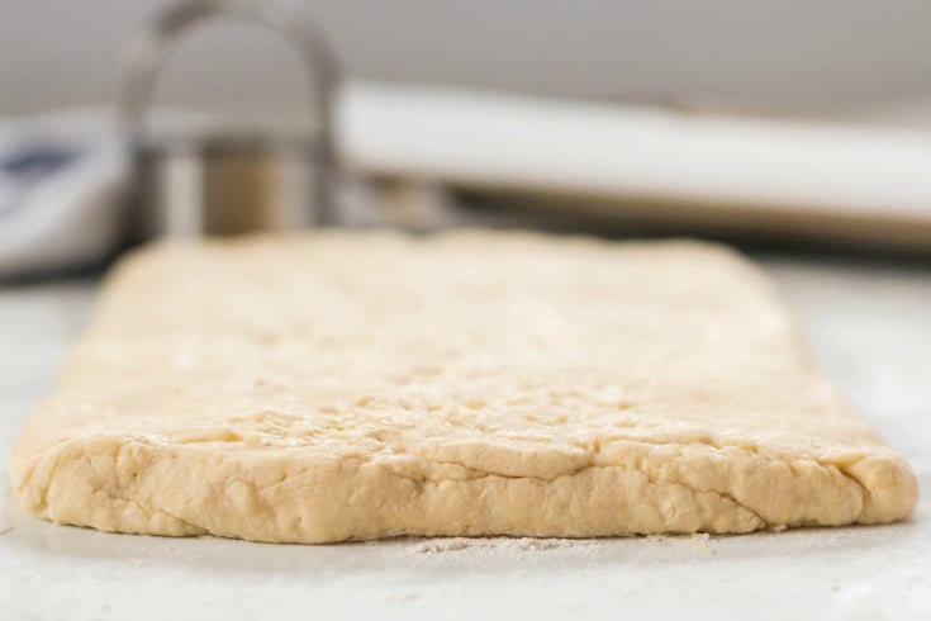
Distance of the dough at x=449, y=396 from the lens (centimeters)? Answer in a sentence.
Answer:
The distance between the lens and the dough at x=449, y=396 is 46.1 cm.
